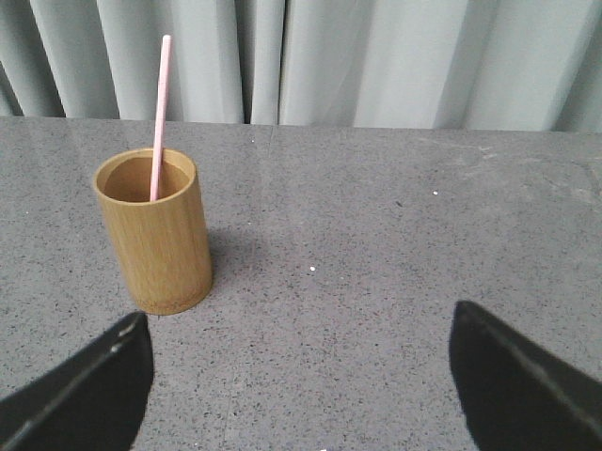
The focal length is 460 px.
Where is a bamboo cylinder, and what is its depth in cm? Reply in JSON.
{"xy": [160, 241], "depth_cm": 36.0}
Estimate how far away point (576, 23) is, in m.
0.613
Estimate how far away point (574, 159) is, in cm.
64.5
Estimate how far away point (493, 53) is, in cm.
66.7
